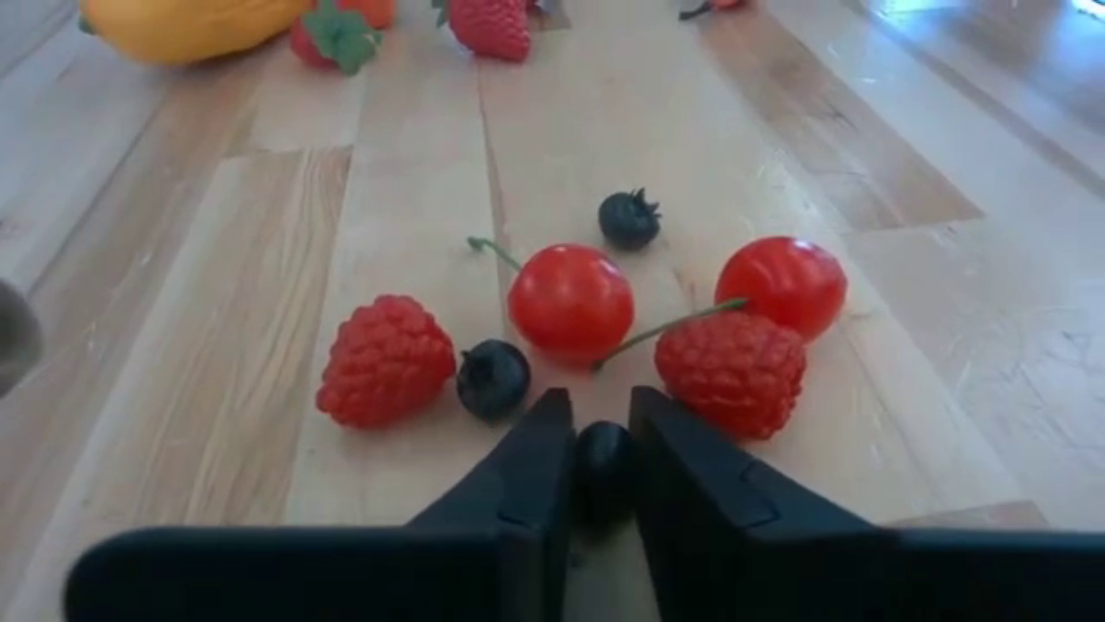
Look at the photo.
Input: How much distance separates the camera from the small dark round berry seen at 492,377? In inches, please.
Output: 4 in
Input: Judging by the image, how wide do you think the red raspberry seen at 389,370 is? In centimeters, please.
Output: 3 cm
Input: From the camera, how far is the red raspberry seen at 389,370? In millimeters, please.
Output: 105 mm
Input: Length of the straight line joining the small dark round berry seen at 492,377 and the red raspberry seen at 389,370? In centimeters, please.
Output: 2 cm
